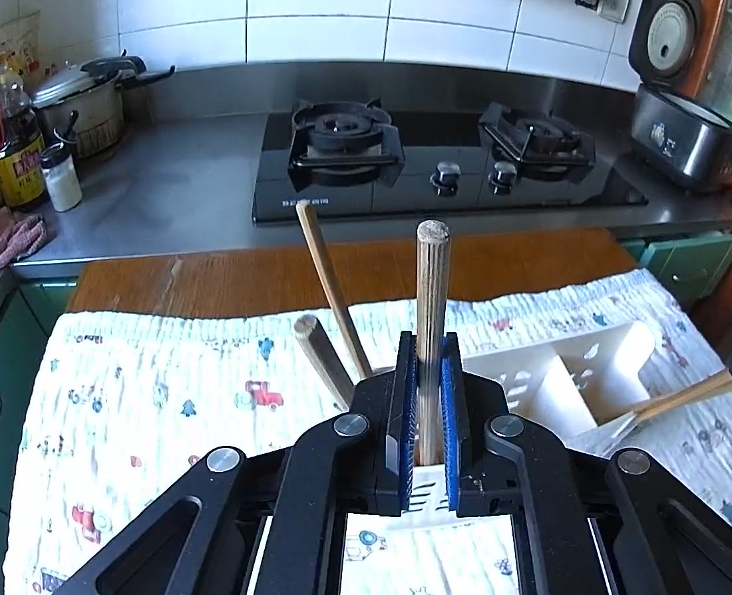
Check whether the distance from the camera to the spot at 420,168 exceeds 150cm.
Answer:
no
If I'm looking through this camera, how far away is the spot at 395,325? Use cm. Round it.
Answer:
42cm
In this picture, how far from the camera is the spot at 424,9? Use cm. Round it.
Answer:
77cm
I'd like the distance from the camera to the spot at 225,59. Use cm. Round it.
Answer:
79cm
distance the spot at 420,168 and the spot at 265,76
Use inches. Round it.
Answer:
17in
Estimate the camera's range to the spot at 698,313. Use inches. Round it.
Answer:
35in
